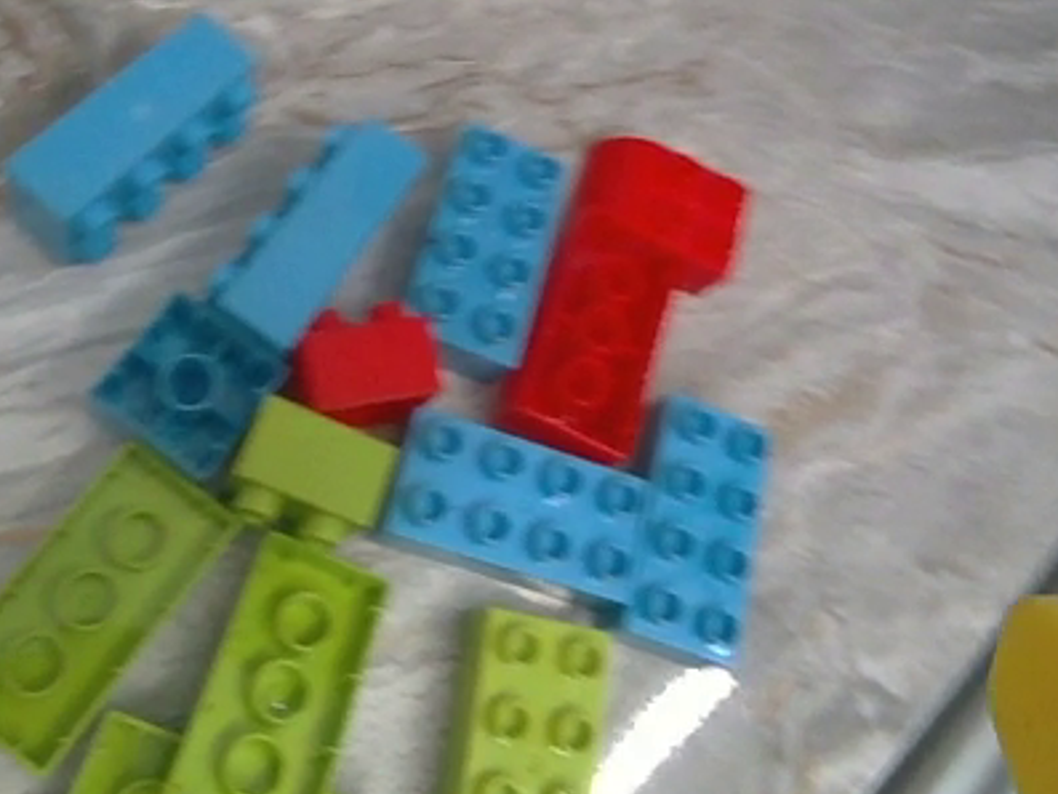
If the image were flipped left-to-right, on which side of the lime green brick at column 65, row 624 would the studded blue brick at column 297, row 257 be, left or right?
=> left
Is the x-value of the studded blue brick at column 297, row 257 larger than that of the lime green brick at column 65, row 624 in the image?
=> yes
